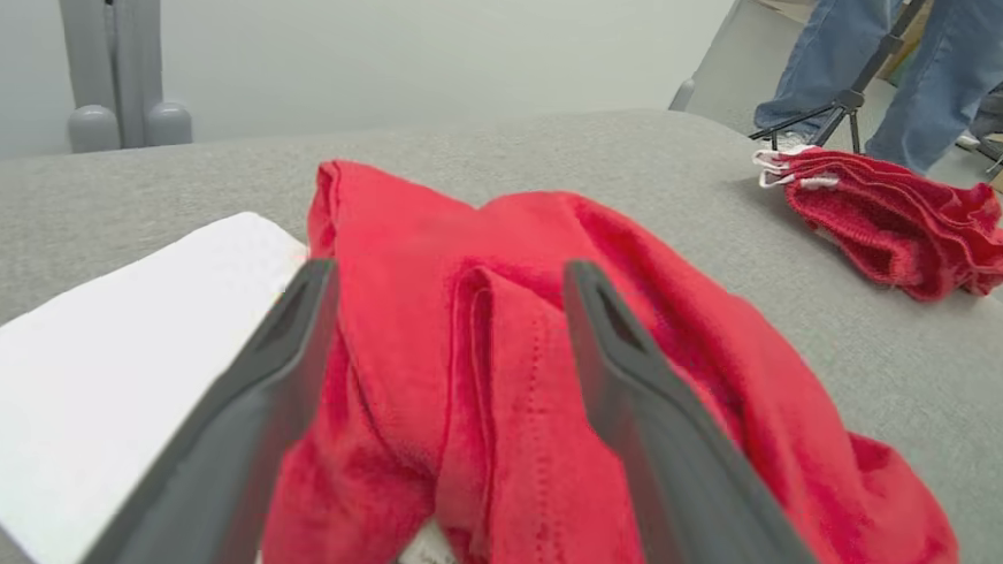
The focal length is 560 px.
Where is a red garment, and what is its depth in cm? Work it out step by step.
Position in the image: (916, 228)
Edges: (888, 285), (913, 174)
Apparent size = sqrt((913 - 888)^2 + (285 - 174)^2) = 114 px
Real size ≈ 7.3 cm
Depth = focal length * real size / apparent size = 560 * 7.3 / 114 = 35.9 cm
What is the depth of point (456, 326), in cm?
15.0
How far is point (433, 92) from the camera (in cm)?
72.2
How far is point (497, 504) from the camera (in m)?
0.13
